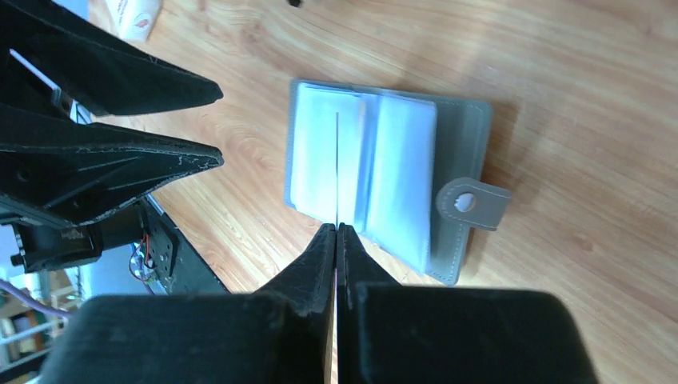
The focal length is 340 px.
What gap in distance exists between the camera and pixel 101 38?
162mm

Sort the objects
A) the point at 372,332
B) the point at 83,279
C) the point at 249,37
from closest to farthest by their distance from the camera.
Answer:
1. the point at 372,332
2. the point at 249,37
3. the point at 83,279

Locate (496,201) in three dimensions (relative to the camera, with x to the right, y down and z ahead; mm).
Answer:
(77, 5, 163)

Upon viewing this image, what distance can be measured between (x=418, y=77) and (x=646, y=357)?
0.178m

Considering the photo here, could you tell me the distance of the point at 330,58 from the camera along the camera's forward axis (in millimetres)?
243

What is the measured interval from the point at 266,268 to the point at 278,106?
6.24 inches

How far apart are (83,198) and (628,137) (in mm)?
258

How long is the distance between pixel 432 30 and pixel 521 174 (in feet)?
0.309

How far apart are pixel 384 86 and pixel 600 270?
15.3cm

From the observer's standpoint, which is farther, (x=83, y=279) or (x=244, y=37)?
(x=83, y=279)

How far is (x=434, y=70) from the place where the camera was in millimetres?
197

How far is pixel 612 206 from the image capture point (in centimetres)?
15.5

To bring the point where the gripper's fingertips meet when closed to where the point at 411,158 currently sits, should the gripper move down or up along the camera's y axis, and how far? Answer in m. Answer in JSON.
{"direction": "up", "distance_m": 0.036}

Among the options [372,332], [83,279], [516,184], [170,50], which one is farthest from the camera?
[83,279]

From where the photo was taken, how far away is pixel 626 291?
0.157m

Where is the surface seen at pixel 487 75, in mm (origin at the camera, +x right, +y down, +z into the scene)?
(80, -60, 180)

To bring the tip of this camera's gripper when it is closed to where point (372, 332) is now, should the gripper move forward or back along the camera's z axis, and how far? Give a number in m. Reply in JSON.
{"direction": "back", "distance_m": 0.117}

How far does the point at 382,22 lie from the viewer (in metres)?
0.213

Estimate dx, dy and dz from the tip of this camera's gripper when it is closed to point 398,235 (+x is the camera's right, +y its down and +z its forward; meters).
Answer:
(0.045, 0.010, 0.065)

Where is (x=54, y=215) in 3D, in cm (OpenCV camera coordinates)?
(-13.2, 1.2, 16.0)

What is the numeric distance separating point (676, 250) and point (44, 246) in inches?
21.34

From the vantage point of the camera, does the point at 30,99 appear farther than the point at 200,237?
No

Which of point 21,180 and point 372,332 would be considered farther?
point 21,180

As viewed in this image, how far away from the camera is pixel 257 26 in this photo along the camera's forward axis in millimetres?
287

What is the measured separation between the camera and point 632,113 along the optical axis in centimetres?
14.5

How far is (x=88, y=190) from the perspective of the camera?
171 millimetres

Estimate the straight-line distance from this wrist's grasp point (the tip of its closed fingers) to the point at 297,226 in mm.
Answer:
152
